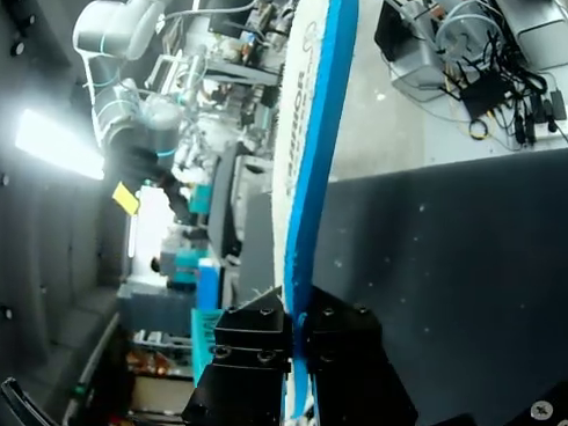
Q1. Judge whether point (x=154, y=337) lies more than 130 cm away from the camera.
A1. yep

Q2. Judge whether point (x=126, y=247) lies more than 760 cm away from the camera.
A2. nope

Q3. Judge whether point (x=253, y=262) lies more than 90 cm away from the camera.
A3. nope

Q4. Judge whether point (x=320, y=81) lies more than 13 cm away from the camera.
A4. nope

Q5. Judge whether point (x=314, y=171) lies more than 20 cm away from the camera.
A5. nope

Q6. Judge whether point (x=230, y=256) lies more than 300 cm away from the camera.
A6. nope

